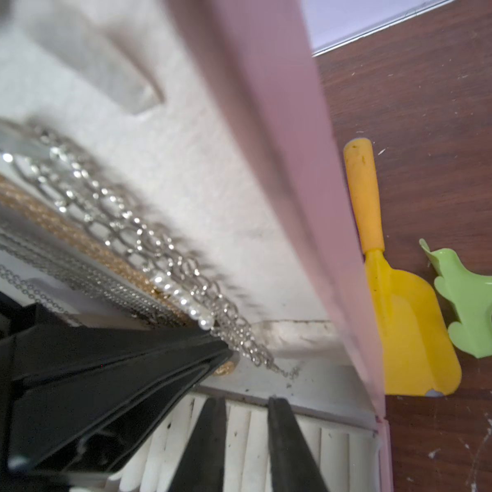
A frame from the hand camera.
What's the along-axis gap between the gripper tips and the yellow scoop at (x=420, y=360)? 7 cm.
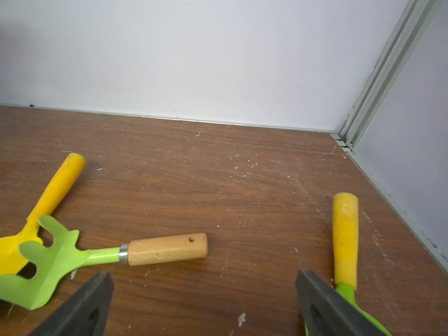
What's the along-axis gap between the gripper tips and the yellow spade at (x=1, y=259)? 7 cm.
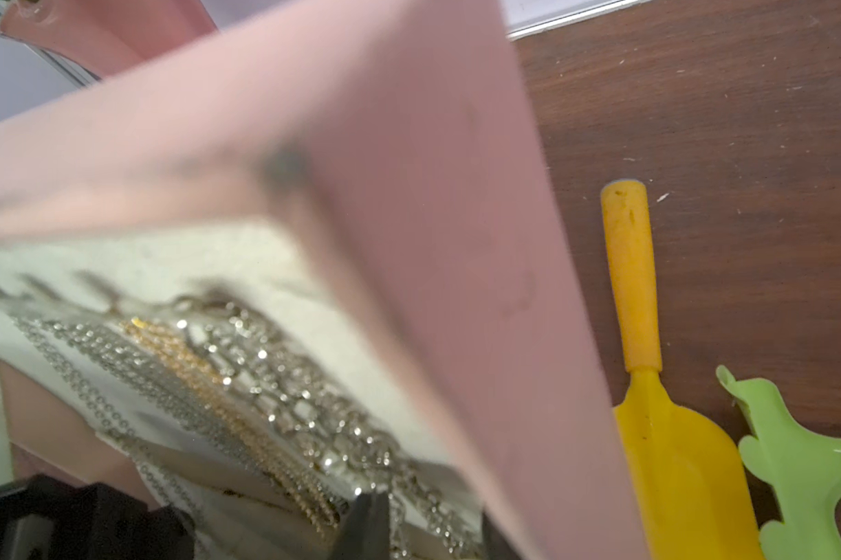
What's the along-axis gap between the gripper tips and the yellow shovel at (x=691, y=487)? 7 cm.
